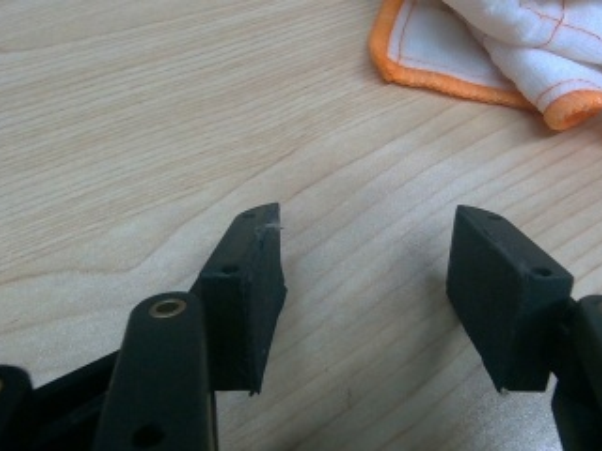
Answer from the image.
**Question:** Please report the distance between the lens and the point at (x=175, y=326).
(a) 3 cm
(b) 6 cm
**Answer:** (b) 6 cm

**Question:** Give me the range from the camera to the point at (x=332, y=297).
(a) 3 cm
(b) 11 cm
(c) 1 cm
(d) 5 cm
**Answer:** (b) 11 cm

**Question:** How do the point at (x=102, y=96) and the point at (x=501, y=294) compare, which is closer to the camera?
(a) the point at (x=102, y=96)
(b) the point at (x=501, y=294)
**Answer:** (b) the point at (x=501, y=294)

**Question:** What's the length of the vector from the point at (x=275, y=113) to the point at (x=102, y=96)?
(a) 4 cm
(b) 6 cm
(c) 9 cm
(d) 14 cm
**Answer:** (b) 6 cm

**Question:** Estimate the distance between the camera and the point at (x=309, y=143).
(a) 6 cm
(b) 3 cm
(c) 13 cm
(d) 1 cm
**Answer:** (c) 13 cm

**Question:** I want to know how far the point at (x=115, y=228) is from the camera.
(a) 4 cm
(b) 12 cm
(c) 7 cm
(d) 2 cm
**Answer:** (b) 12 cm

